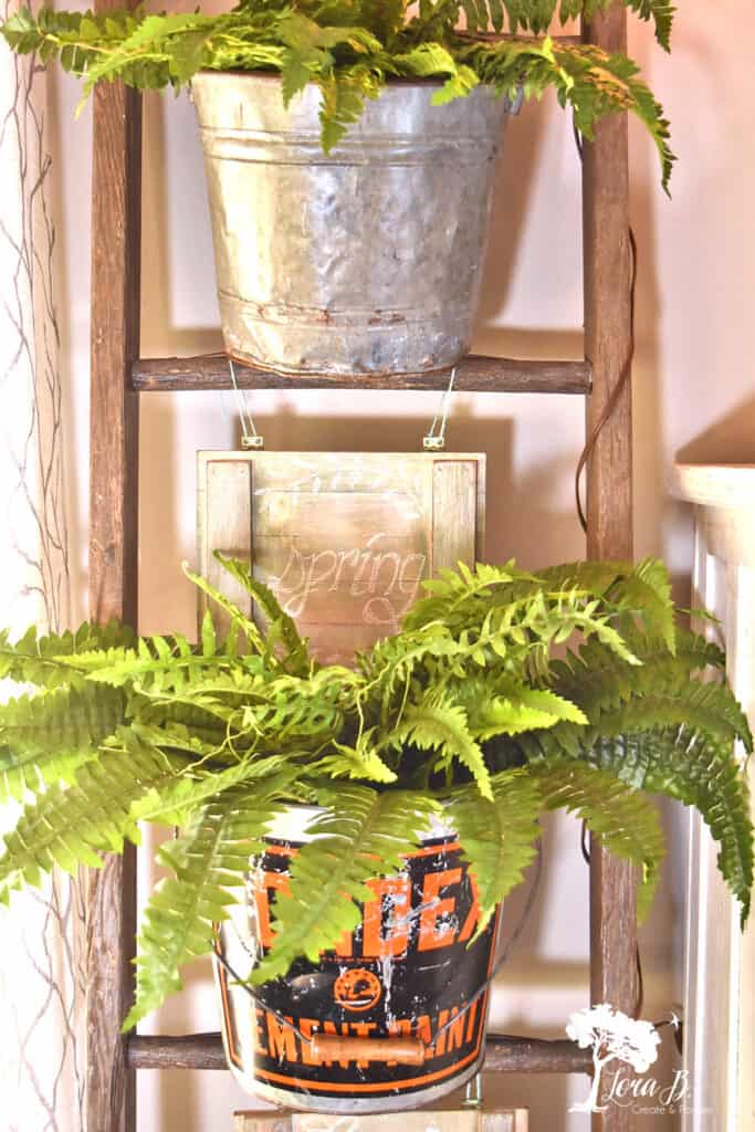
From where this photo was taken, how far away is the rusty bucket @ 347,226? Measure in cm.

roughly 158.4 cm

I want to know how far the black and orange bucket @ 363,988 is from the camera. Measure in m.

roughly 1.486 m

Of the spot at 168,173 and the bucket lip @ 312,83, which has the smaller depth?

the bucket lip @ 312,83

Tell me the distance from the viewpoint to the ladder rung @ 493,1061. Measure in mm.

roughly 1819 mm

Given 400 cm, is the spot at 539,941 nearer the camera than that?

yes

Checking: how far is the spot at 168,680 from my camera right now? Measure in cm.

roughly 148.7 cm

